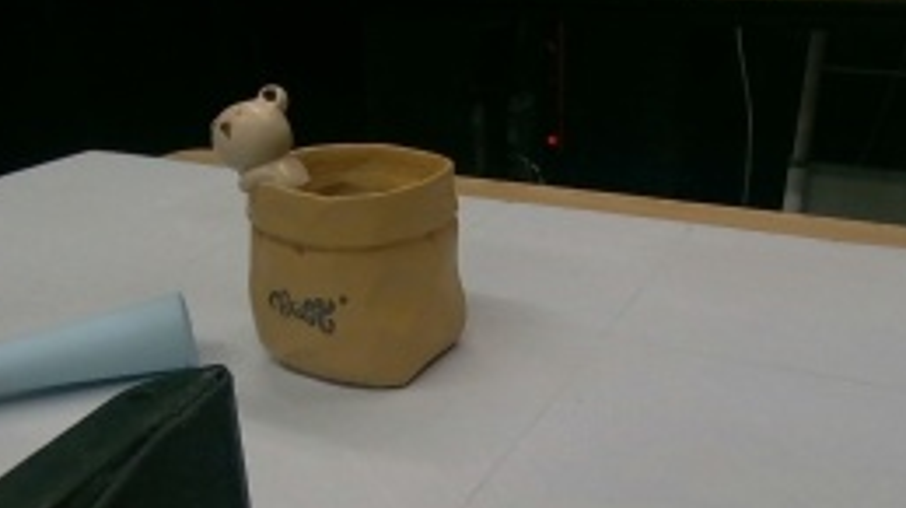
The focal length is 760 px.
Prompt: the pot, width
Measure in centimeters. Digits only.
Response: 7.7

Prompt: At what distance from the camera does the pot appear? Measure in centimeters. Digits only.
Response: 26.5

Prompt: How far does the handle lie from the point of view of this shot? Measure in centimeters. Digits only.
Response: 28.5

